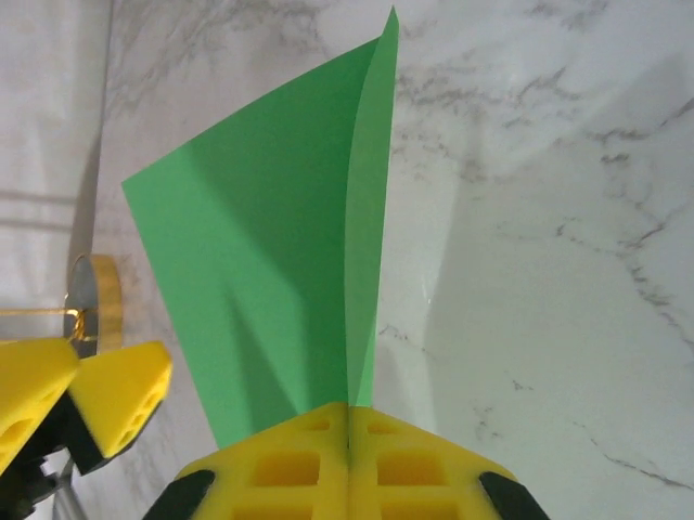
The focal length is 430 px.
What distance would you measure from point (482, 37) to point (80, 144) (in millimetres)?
571

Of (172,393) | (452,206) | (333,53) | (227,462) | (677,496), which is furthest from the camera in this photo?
(172,393)

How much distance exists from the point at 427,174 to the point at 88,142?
55.6 cm

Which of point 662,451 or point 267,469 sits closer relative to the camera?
point 267,469

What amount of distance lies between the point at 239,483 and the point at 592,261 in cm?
11.3

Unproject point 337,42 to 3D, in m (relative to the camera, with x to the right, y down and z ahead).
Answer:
(-0.004, -0.109, 0.209)

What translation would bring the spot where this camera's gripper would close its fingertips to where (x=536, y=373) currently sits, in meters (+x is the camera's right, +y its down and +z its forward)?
(0.059, -0.001, 0.041)

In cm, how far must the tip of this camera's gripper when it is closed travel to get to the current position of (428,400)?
7.8

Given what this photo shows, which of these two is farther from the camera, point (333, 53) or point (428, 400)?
point (333, 53)

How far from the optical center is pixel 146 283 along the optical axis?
1.238 ft

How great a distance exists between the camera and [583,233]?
0.415 feet

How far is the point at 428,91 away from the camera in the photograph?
169 millimetres

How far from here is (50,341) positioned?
0.507 ft

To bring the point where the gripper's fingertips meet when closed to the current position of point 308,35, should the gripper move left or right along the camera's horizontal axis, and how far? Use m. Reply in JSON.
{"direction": "left", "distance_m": 0.021}

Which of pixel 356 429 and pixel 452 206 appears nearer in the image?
pixel 356 429

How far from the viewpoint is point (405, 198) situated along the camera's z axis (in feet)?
0.57

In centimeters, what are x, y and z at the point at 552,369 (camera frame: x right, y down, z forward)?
(6.4, 3.3, 13.1)

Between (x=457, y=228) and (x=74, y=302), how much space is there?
48.1 centimetres

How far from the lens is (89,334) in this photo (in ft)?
1.45

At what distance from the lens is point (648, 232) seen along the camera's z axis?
11.5 cm

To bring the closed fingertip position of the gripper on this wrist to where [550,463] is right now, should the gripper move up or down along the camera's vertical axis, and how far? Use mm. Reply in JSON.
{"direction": "down", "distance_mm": 25}

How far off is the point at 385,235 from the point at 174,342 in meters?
0.23

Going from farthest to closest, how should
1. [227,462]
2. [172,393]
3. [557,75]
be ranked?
[172,393], [557,75], [227,462]

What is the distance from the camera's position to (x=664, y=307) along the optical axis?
112 millimetres

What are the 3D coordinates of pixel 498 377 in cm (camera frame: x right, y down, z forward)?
(5.1, 3.8, 14.3)

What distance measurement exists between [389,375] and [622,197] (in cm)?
10.5

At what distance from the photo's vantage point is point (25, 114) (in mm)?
517
